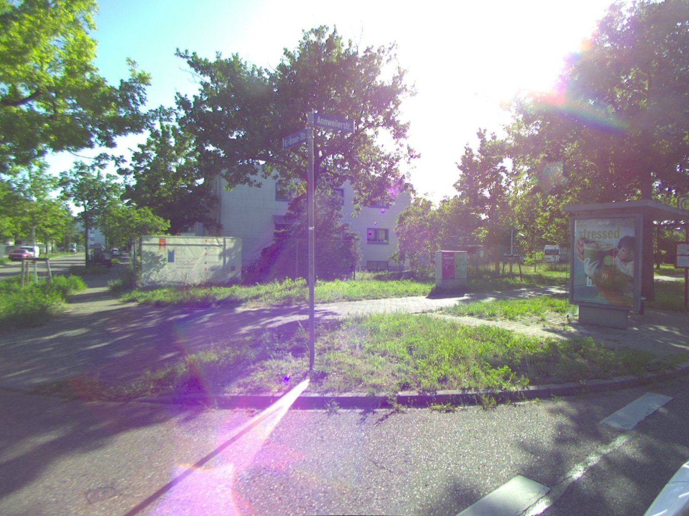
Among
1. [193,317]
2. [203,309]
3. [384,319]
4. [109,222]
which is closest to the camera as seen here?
[384,319]

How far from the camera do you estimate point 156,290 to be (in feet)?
39.9

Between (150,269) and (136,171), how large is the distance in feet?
53.7

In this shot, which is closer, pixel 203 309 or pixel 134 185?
pixel 203 309

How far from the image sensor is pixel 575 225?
9.10m

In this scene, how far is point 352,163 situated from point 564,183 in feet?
21.7

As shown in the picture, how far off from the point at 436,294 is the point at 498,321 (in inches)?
184

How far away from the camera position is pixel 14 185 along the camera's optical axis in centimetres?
1397

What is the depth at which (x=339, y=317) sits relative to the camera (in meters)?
8.23

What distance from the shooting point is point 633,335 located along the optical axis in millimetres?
7617

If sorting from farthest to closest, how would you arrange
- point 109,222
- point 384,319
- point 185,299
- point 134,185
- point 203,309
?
1. point 134,185
2. point 109,222
3. point 185,299
4. point 203,309
5. point 384,319

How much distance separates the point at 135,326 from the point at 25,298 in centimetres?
381

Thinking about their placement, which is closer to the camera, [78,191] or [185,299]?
[185,299]

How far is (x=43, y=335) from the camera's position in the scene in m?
7.14

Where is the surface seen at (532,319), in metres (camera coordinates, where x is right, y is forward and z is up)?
(3.97, 8.94, -1.24)

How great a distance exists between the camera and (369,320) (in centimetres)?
790

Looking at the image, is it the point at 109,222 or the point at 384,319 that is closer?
the point at 384,319

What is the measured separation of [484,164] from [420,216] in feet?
21.0

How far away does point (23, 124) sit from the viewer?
7829 mm

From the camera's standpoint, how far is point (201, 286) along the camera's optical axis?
44.4 feet

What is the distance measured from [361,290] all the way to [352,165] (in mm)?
3832

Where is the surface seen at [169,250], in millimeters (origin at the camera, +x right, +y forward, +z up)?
(-5799, 14288, 238)

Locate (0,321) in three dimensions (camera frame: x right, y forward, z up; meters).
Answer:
(-6.03, 7.64, -1.07)
